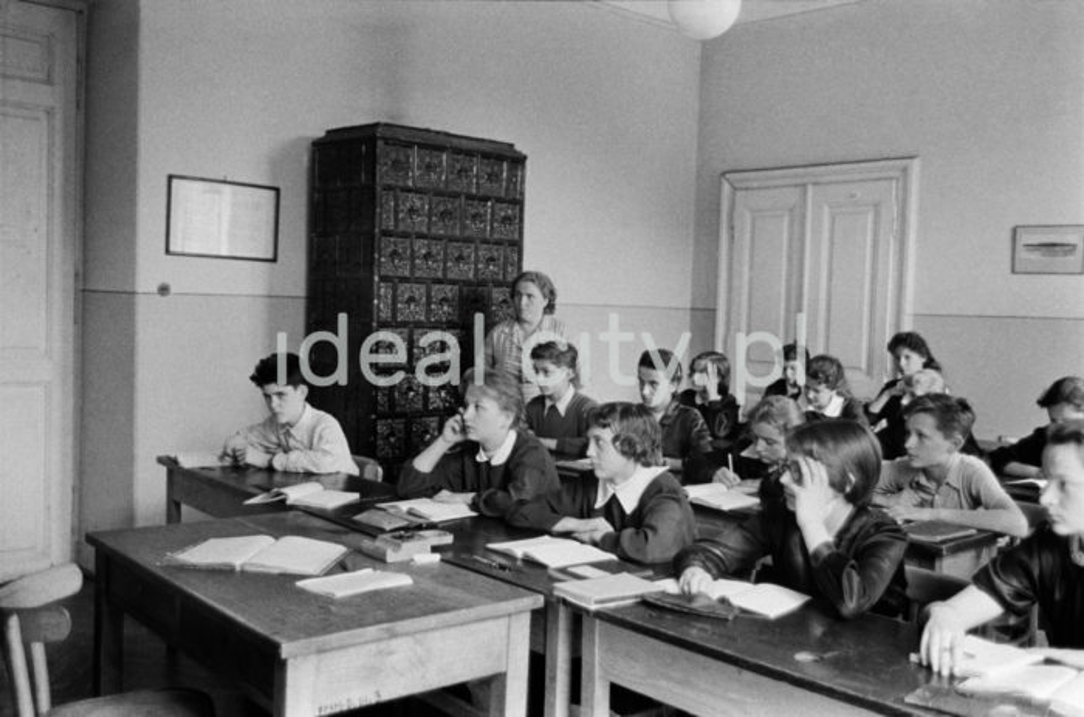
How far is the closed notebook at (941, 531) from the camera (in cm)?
350.2
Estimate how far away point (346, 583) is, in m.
2.514
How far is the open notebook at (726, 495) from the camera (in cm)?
404.7
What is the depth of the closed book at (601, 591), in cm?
247.7
